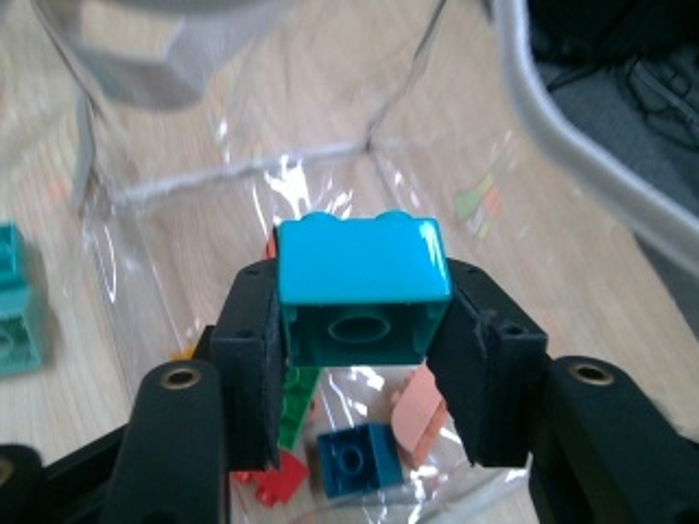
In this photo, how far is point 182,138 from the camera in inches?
12.21

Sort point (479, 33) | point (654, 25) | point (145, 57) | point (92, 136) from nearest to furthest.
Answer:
point (145, 57) → point (92, 136) → point (479, 33) → point (654, 25)

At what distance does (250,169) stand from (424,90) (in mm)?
170

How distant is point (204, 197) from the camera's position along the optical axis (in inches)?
11.69

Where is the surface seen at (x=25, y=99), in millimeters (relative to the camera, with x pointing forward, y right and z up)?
(292, -209, 105)

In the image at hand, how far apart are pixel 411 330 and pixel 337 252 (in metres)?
0.023

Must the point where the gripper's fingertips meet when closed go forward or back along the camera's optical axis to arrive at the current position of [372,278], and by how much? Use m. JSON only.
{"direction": "back", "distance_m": 0.036}

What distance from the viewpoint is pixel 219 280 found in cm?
27.9

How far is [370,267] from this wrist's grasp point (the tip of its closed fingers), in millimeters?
36

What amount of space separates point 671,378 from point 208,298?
324 millimetres

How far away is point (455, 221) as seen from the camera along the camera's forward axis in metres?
0.348

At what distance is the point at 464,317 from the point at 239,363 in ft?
0.119

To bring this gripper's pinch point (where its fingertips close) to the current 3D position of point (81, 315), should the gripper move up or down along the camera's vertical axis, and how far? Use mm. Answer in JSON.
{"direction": "down", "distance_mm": 23}

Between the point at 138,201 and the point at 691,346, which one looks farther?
the point at 691,346

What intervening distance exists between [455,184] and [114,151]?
23.9cm

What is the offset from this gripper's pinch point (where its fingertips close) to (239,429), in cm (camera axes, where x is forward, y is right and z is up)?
(-4.3, -1.8, -1.8)

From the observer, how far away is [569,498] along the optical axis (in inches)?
2.53

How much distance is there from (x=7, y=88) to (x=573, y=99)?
1.551m

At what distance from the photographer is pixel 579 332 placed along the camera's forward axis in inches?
13.42

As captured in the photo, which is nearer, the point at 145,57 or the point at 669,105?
the point at 145,57

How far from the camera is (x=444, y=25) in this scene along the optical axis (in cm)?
43.5

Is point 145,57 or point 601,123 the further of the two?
point 601,123

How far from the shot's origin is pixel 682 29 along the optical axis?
157.4cm

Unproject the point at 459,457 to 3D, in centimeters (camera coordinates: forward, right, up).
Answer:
(27.9, 6.3, -11.3)

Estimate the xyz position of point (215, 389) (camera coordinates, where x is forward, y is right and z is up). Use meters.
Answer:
(0.062, -0.018, -0.017)

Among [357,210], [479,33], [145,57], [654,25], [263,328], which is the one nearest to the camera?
[263,328]

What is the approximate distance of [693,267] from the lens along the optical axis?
0.110 meters
